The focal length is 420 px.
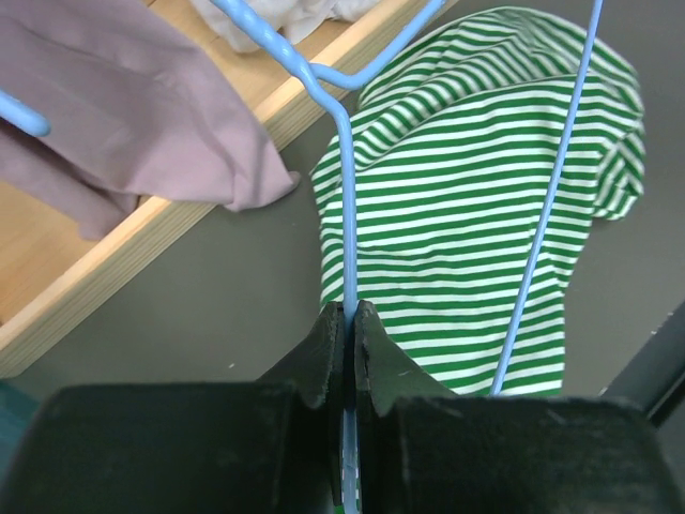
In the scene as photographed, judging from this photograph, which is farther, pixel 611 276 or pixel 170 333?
pixel 170 333

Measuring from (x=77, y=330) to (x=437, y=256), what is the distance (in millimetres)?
331

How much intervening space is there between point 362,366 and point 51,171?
1.078ft

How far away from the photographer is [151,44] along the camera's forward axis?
239 mm

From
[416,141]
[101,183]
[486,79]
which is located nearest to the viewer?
[416,141]

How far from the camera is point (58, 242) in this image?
39.6 cm

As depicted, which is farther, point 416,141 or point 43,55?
point 416,141

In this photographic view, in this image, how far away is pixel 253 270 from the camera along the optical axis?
36.5 centimetres

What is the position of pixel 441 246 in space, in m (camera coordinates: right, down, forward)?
(0.066, -0.008, 0.294)

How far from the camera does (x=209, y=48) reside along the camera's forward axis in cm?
40.4

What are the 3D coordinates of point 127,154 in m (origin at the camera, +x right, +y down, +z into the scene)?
(-0.165, -0.077, 0.310)

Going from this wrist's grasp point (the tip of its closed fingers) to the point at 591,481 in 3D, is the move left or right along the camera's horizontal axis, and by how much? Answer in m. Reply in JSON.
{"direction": "right", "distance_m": 0.016}

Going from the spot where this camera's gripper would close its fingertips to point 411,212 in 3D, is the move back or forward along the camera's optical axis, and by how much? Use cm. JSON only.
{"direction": "forward", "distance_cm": 14.1}

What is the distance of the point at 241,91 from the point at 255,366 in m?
0.252

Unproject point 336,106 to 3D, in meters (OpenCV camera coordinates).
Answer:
(-0.003, -0.043, 0.118)

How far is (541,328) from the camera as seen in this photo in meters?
0.278

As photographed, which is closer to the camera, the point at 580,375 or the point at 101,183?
the point at 580,375

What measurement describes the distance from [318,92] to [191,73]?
0.619 ft

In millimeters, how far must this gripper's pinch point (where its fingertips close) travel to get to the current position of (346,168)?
52

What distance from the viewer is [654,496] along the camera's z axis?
0.029m

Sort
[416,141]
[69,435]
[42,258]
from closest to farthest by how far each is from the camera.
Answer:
[69,435]
[416,141]
[42,258]

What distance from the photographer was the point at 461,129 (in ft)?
0.927

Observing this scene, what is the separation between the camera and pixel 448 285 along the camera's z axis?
29.3 centimetres

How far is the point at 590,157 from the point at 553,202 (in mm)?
37

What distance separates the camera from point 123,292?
15.00 inches

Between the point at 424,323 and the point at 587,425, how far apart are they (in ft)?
0.851

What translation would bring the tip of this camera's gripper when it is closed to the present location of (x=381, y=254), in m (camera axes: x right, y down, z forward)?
(0.023, -0.022, 0.150)
